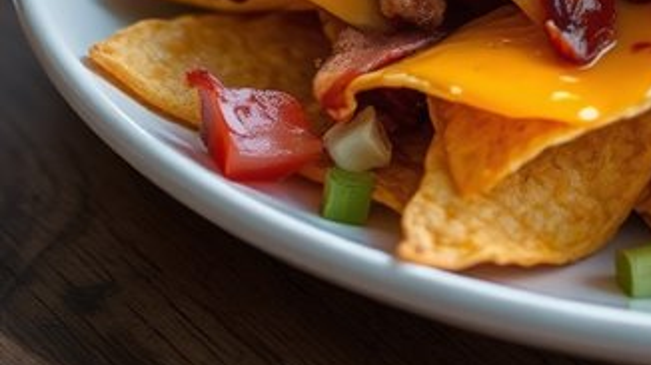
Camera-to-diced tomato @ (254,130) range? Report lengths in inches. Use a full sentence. Relative to the camera, the diced tomato @ (254,130) sits at a depth of 22.3 inches.
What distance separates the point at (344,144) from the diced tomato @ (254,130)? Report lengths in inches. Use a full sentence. The straight-line distance between the point at (344,144) and the diced tomato @ (254,130) is 0.7 inches.
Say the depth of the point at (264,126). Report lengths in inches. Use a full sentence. The estimated depth of the point at (264,126) from the camera is 22.4 inches.
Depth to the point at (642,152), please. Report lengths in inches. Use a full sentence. The point at (642,152) appears at a camera distance of 22.0 inches.
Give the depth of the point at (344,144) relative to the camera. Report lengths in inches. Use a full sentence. Looking through the camera, the point at (344,144) is about 22.1 inches away.
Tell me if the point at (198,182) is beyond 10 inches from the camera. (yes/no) Yes
